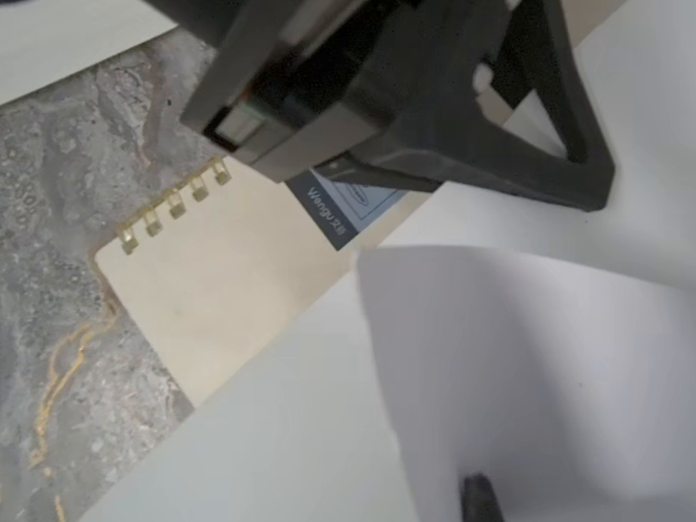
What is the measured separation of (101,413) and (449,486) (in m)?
0.154

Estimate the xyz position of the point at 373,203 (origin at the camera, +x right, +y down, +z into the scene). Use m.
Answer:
(0.011, -0.022, 0.200)

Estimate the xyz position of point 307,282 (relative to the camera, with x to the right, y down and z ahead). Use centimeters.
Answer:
(-1.3, 0.7, 19.9)

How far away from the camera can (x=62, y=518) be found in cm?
20.1

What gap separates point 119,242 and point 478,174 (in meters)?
0.154

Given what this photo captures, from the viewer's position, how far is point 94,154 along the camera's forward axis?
0.224 m

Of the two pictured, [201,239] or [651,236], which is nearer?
[651,236]

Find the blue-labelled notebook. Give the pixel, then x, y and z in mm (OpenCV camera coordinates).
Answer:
(208, 296), at (-48, 11, 205)

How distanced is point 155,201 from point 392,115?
146 mm

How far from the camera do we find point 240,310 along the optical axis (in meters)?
0.202

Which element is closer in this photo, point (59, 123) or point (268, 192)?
point (268, 192)

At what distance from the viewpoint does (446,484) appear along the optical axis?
0.291 ft

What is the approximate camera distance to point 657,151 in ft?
0.481

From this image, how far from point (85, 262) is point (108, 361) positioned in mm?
36

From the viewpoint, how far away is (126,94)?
227 millimetres

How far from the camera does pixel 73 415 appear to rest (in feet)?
0.678

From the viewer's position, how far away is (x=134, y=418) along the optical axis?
0.202m

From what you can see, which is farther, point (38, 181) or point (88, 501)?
point (38, 181)

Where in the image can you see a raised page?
(587, 389)
